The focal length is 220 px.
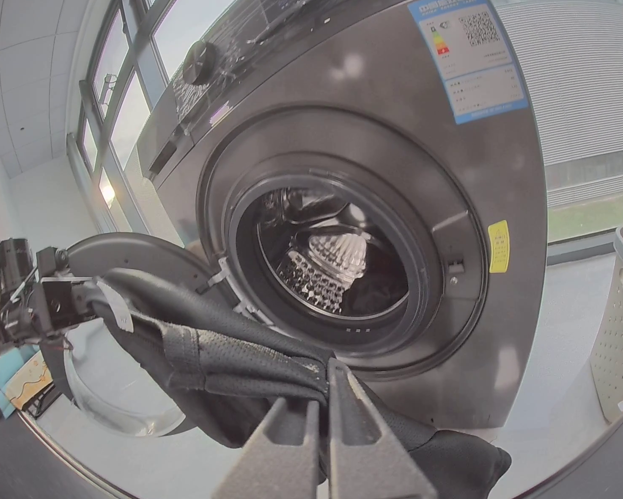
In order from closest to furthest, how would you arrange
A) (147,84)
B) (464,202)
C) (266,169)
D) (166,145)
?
(464,202) < (266,169) < (166,145) < (147,84)

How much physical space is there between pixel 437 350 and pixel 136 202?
2.886 metres

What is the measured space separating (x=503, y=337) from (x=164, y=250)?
1.769 feet

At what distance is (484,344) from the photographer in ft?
0.752

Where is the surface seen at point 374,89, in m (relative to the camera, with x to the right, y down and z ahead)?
(0.055, -0.140, 0.160)

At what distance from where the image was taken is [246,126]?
0.783 ft

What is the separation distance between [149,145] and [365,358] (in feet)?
1.849

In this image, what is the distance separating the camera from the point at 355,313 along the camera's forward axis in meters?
0.467

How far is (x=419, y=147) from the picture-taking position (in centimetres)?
17.2

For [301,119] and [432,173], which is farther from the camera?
[301,119]

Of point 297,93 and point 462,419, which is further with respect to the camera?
point 462,419

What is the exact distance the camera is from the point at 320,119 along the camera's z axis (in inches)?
7.90

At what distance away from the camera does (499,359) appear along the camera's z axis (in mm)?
228

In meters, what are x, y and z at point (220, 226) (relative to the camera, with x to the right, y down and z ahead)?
(-0.158, -0.040, 0.365)

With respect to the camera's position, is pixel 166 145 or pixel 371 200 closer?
pixel 371 200

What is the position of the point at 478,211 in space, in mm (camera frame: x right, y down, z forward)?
(155, -35, 171)

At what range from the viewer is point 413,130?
0.542 ft

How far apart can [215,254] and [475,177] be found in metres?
0.429

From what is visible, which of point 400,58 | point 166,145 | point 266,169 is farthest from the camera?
point 166,145

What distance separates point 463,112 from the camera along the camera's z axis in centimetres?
13.8

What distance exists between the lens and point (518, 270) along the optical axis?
0.172 metres

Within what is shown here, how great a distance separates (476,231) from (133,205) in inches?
117.61
